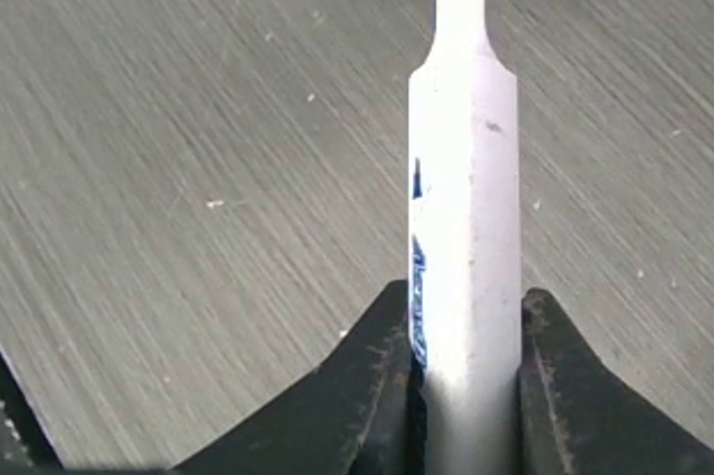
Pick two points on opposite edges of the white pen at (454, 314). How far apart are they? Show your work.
True span: about 1.2 cm
Endpoints: (409, 314), (519, 314)
Apparent span = 519 - 409 = 110 px
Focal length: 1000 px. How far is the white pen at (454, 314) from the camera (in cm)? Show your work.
Distance from the camera = focal length * true span / apparent span = 1000 * 1.2 / 110 = 10.9 cm
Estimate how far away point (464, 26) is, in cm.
11.5
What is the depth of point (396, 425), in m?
0.095
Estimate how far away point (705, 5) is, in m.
0.355
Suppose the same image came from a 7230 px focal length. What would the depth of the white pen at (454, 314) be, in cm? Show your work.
Distance from the camera = focal length * true span / apparent span = 7230 * 1.2 / 110 = 78.9 cm
